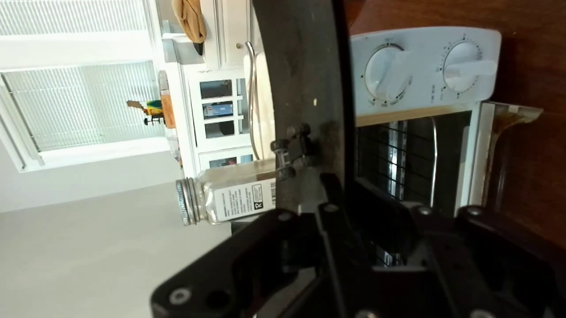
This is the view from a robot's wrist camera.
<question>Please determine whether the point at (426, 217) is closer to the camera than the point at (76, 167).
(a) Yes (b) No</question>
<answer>a</answer>
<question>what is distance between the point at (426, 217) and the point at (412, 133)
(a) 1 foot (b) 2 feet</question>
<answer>a</answer>
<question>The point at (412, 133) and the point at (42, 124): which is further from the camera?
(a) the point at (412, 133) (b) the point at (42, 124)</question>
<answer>b</answer>
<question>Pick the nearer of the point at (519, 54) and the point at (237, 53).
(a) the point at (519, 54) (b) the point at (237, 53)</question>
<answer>a</answer>
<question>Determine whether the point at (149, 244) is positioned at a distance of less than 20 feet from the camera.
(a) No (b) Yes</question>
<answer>b</answer>
